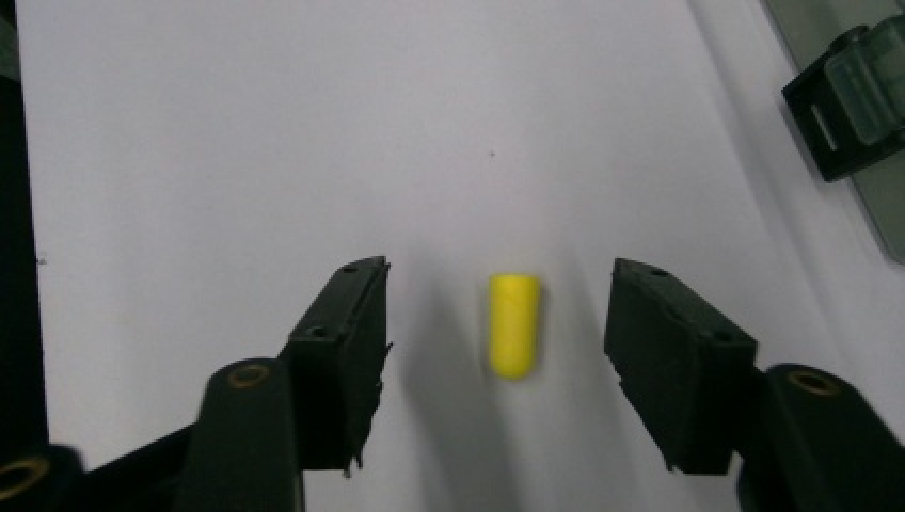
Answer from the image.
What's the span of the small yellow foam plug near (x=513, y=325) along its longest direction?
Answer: 0.9 inches
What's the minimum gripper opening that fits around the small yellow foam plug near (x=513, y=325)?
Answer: 0.5 inches
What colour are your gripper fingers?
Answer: Black
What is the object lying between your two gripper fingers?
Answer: It is a small cylinder with one rounded end that looks like a foam earplug.
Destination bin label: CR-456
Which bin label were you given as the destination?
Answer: CR-456
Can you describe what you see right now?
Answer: My two open gripper fingers are on either side of a small yellow plug on a white surface, with part of a grey object with a dark clasp at the upper right.
